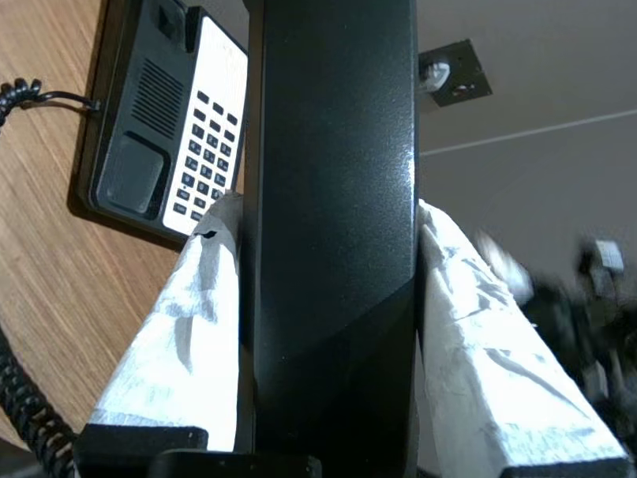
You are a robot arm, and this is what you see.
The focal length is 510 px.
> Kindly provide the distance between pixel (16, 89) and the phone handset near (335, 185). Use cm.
30.2 cm
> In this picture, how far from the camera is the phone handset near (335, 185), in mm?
118 mm
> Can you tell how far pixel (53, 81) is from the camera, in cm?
36.3 cm
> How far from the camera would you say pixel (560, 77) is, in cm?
81.4 cm
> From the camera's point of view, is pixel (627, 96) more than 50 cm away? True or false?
True
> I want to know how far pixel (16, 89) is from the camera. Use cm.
32.3 cm
